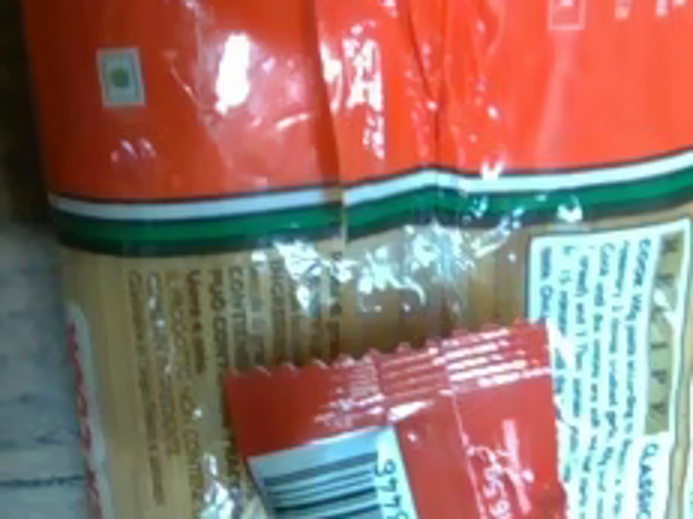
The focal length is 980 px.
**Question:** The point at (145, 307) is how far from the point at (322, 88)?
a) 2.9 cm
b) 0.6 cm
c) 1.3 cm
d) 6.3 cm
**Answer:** a

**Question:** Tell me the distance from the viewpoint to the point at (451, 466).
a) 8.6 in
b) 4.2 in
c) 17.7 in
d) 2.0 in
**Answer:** b

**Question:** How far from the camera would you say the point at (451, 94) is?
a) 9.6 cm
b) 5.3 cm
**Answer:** a

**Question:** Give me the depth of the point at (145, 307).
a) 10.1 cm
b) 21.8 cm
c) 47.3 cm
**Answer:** a

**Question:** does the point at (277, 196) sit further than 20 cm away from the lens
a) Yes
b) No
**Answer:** b

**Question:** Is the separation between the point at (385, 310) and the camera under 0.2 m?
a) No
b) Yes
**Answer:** b

